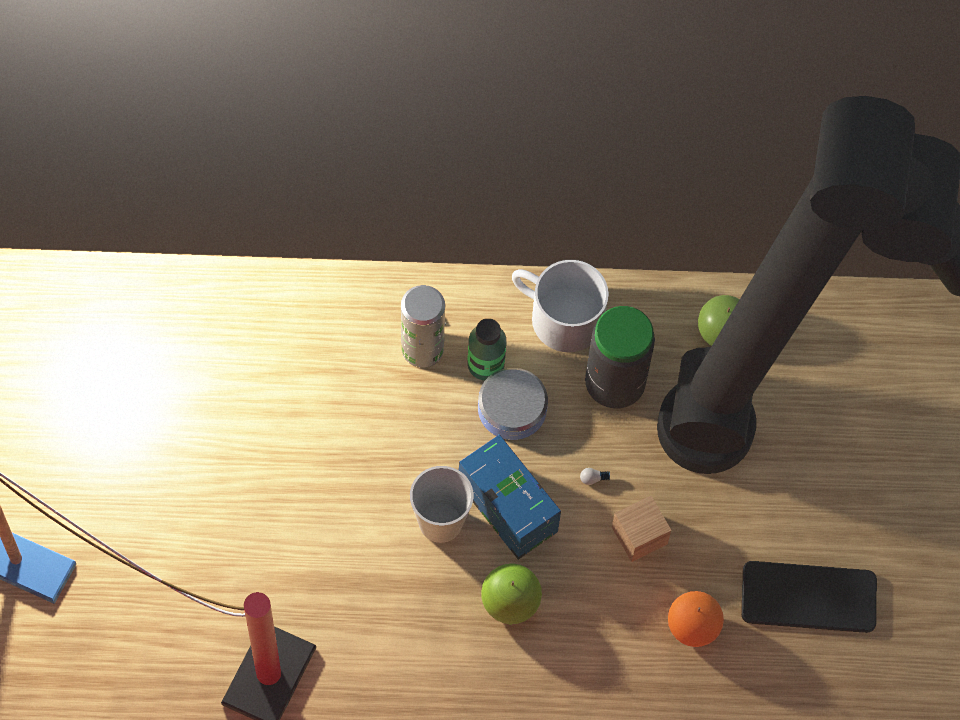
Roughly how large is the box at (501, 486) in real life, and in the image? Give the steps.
Real span ~ 13.4 cm
Opposite edges: (474, 452), (543, 540)
Span in the image = sqrt((543 - 474)**2 + (540 - 452)**2) = 112 px
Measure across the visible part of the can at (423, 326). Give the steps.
Real span ~ 5.2 cm
Opposite edges: (401, 326), (444, 326)
Span in the image = 444 - 401 = 43 px
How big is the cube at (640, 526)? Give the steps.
Real span ~ 6.1 cm
Opposite edges: (630, 506), (652, 551)
Span in the image = sqrt((652 - 630)**2 + (551 - 506)**2) = 50 px
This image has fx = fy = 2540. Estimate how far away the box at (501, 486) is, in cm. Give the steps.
Depth = focal length * real span / span in the image = 2540 * 13.4 / 112 = 303.9 cm
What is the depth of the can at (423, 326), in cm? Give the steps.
Depth = focal length * real span / span in the image = 2540 * 5.2 / 43 = 307.2 cm
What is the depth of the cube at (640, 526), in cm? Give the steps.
Depth = focal length * real span / span in the image = 2540 * 6.1 / 50 = 309.9 cm
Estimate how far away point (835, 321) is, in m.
3.19
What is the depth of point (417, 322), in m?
3.03
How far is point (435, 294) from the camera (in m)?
3.05
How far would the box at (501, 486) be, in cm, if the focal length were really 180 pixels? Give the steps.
Depth = focal length * real span / span in the image = 180 * 13.4 / 112 = 21.5 cm
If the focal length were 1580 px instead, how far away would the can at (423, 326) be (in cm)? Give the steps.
Depth = focal length * real span / span in the image = 1580 * 5.2 / 43 = 191.1 cm
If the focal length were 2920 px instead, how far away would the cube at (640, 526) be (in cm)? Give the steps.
Depth = focal length * real span / span in the image = 2920 * 6.1 / 50 = 356.2 cm
